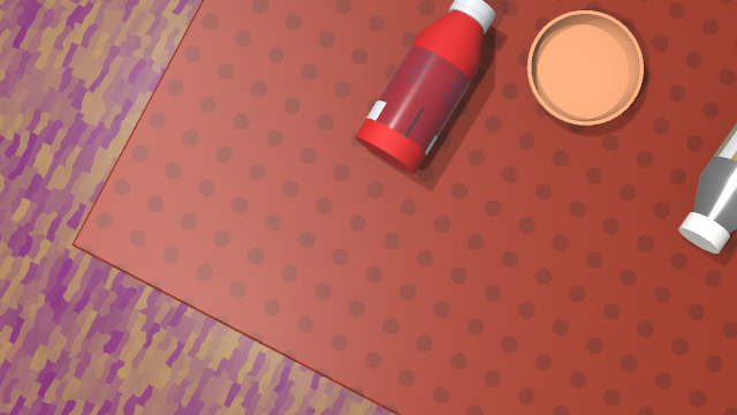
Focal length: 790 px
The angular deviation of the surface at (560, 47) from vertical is 90°.
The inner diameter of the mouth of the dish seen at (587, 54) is 3 inches.
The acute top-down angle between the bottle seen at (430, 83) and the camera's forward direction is 31°.
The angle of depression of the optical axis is 87°.
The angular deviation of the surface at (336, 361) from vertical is 90°.
